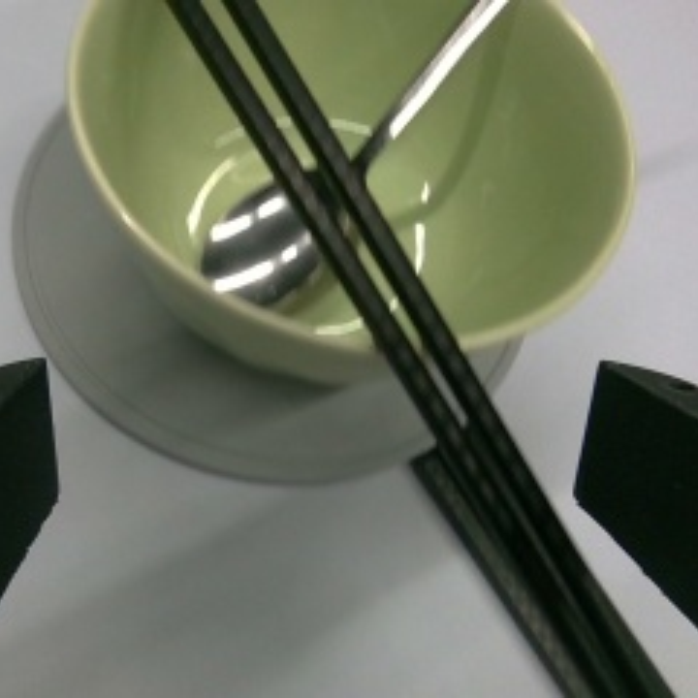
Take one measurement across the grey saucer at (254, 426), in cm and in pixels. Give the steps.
Physical size ~ 12.0 cm
Edges: (17, 211), (345, 475)
Size in pixels = sqrt((345 - 17)**2 + (475 - 211)**2) = 421 px
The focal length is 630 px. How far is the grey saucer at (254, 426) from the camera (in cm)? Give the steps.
Depth = focal length * physical size / size in pixels = 630 * 12.0 / 421 = 18.0 cm
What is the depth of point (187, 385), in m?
0.169
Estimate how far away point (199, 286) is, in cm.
10.9
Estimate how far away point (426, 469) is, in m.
0.169
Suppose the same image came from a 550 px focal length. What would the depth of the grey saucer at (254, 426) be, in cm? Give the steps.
Depth = focal length * physical size / size in pixels = 550 * 12.0 / 421 = 15.7 cm
